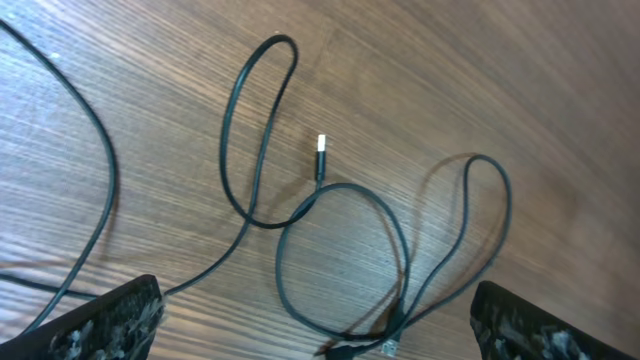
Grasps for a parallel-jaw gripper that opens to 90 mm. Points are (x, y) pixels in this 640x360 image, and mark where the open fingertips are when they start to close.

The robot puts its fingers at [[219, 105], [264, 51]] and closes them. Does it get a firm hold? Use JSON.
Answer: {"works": false, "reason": "slips"}

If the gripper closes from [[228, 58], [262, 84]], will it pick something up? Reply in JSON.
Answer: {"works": true}

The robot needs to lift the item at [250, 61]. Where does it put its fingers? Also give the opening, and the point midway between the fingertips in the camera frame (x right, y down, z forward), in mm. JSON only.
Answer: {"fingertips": [[209, 55], [273, 98]], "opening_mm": 50, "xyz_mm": [-54, -72, 225]}

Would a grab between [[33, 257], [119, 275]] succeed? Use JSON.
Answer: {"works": true}

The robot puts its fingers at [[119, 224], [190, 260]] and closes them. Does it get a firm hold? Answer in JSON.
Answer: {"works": false, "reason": "misses"}

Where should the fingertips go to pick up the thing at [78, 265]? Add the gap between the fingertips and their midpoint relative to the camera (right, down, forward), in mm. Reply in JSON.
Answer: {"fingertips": [[40, 241], [118, 278]], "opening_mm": 47, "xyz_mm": [-145, 48, 194]}

